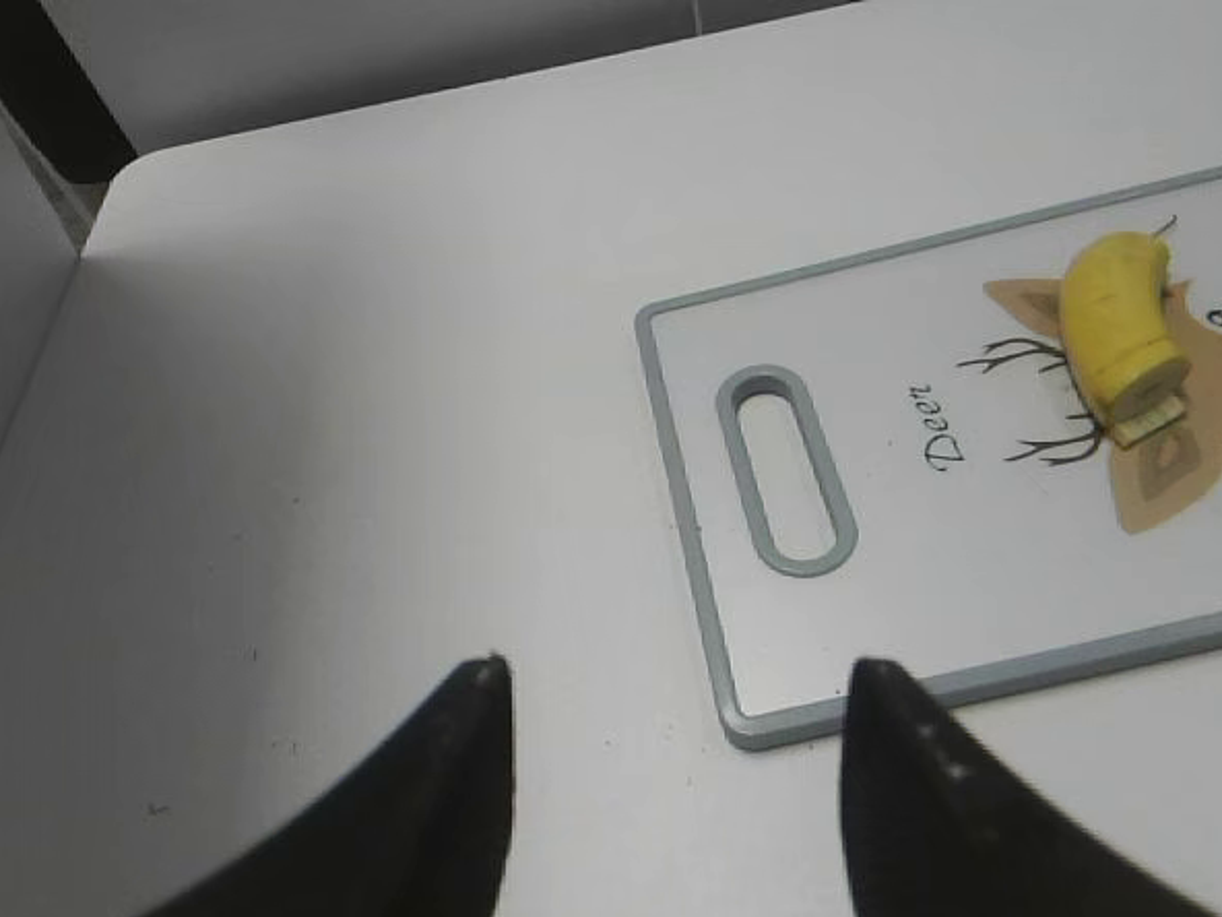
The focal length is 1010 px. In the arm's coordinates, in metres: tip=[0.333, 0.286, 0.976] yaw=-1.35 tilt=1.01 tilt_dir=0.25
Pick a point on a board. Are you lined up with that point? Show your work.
Board: pixel (983, 560)
Going straight down, the gripper lands: below the picture
Offset right in the picture ~ 0.103 m
Offset up in the picture ~ 0.149 m
Picture right, in the arm's axes = (cos(yaw), sin(yaw)) = (cos(-1.35), sin(-1.35)) = (0.219, -0.976)
Picture up, in the arm's axes = (-sin(yaw), cos(yaw)) = (0.976, 0.219)
Move = offset right * picture right + offset up * picture up = 0.103 * (0.219, -0.976) + 0.149 * (0.976, 0.219) = (0.168, -0.068) m
New position = tip + move = (0.333, 0.286) + (0.168, -0.068) = (0.501, 0.218) m
Length of the move = sqrt(0.168**2 + (-0.068)**2) = 0.181 m
Lined up (within 0.02 m)? 0.181 >= 0.02, so no
